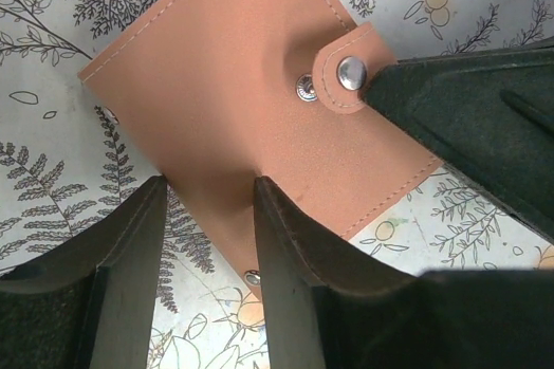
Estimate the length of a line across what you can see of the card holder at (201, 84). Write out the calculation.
Physical size ≈ 7.9 cm
Edges: (170, 183), (368, 24)
Size in pixels = √((368 - 170)² + (183 - 24)²) = 254 px
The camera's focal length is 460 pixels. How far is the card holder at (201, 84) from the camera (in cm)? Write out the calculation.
Distance from the camera = focal length · physical size / size in pixels = 460 · 7.9 / 254 = 14.3 cm
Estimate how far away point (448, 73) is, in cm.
12.6
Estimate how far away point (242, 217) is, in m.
0.154
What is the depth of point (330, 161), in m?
0.152
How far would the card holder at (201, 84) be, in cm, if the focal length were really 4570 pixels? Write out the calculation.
Distance from the camera = focal length · physical size / size in pixels = 4570 · 7.9 / 254 = 142.1 cm
